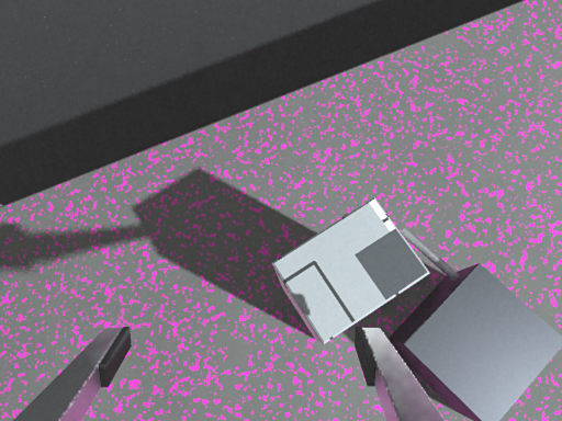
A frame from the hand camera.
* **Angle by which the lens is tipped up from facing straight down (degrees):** 15
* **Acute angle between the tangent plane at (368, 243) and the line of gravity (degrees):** 90
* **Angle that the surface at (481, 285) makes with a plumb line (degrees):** 90
